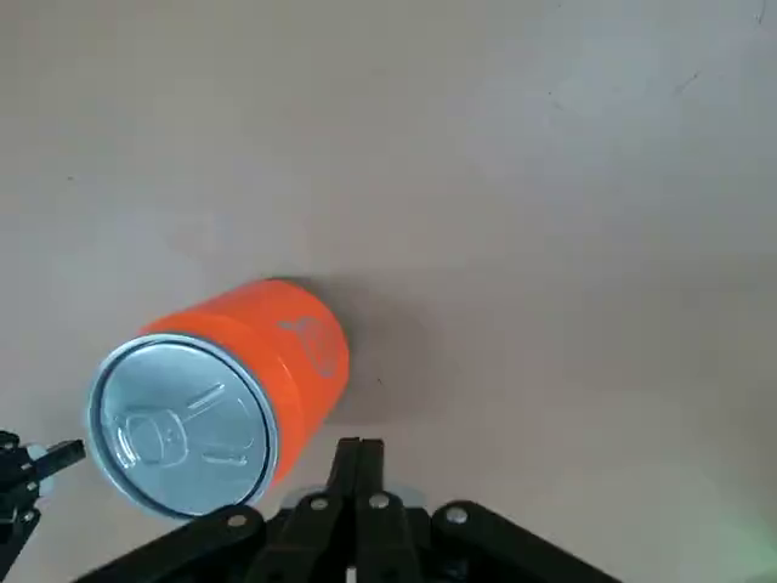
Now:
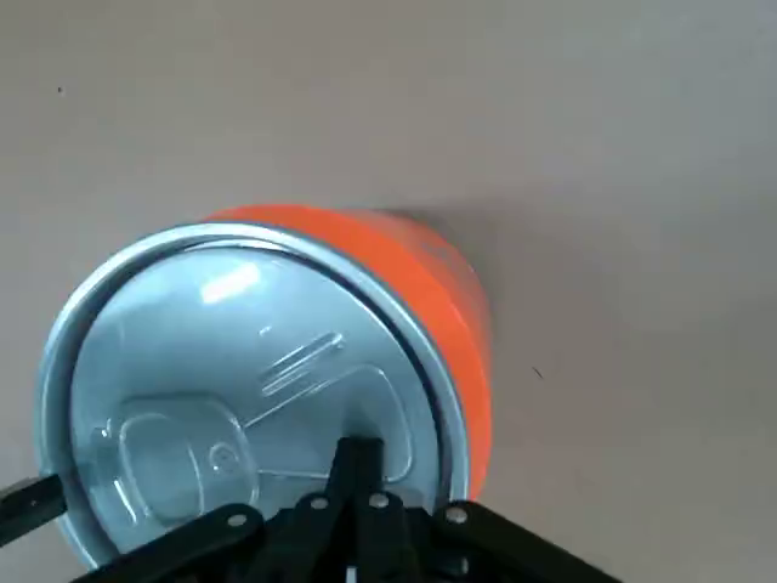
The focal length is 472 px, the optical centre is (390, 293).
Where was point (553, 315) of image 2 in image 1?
[388, 348]
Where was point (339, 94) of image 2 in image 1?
[258, 202]
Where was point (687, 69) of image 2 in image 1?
[465, 208]
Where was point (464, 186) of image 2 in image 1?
[335, 266]
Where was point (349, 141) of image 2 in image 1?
[264, 232]
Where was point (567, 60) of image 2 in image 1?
[397, 195]
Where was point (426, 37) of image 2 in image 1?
[312, 172]
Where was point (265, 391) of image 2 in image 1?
[190, 407]
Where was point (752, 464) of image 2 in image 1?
[501, 441]
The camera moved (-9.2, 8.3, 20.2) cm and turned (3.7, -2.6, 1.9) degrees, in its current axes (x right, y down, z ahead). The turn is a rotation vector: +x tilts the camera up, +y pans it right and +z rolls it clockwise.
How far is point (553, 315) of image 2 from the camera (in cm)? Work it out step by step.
Match in image 1: (388, 348)
Lens distortion: small
Corrected for the turn = (388, 348) rotated by (-3.7, 2.6, -1.9) degrees = (412, 379)
Disparity in x = 412 − 553 = -141 px
Pixels from centre = 412 − 390 = 22 px
Depth = (focal length × move right − pixels from centre × move ahead) ÷ disparity = (472 × (-9.2) − 22 × 20.2) ÷ (-141) = (-4342.4 − 444.4) ÷ (-141) = -4786.8 ÷ (-141) = 33.9 cm
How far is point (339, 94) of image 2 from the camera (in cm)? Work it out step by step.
Match in image 1: (258, 202)
Lens distortion: small
Corrected for the turn = (258, 202) rotated by (-3.7, 2.6, -1.9) degrees = (280, 238)
Disparity in y = 238 − 94 = 144 px
Pixels from centre = 238 − 293 = -55 px
Depth = (focal length × move down − pixels from centre × move ahead) ÷ disparity = (472 × 8.3 − (-55) × 20.2) ÷ 144 = (3917.6 − (-1111)) ÷ 144 = 5028.6 ÷ 144 = 34.9 cm
